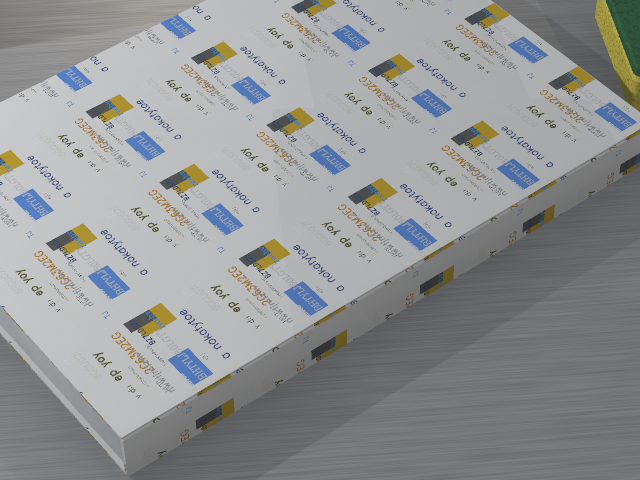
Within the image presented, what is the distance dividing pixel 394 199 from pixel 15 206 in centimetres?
14.3

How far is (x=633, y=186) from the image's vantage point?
784mm

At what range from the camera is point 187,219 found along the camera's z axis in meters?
0.746

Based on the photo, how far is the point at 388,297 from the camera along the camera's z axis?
729mm

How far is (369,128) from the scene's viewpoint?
2.555 ft

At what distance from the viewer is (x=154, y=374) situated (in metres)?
0.694

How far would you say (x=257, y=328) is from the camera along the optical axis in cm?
70.8

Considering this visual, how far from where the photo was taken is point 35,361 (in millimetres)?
722

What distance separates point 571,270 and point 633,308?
1.13 inches

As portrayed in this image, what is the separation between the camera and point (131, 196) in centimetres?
75.5

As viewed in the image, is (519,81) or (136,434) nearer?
(136,434)

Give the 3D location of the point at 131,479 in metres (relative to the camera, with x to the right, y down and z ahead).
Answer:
(-0.065, 0.083, 0.689)

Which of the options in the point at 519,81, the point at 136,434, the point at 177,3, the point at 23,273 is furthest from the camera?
the point at 177,3

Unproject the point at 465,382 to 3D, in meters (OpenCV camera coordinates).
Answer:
(0.052, 0.051, 0.716)

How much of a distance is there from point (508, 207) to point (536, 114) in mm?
53

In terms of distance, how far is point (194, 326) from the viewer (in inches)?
27.92

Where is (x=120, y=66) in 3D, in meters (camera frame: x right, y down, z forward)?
(-0.080, -0.070, 0.806)

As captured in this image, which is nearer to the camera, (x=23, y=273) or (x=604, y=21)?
(x=23, y=273)

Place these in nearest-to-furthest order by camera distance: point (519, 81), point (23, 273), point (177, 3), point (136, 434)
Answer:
point (136, 434), point (23, 273), point (519, 81), point (177, 3)

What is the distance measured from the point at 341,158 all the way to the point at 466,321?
83 millimetres

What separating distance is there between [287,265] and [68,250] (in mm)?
81

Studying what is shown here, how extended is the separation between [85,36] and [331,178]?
5.99 inches

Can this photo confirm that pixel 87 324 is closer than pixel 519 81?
Yes
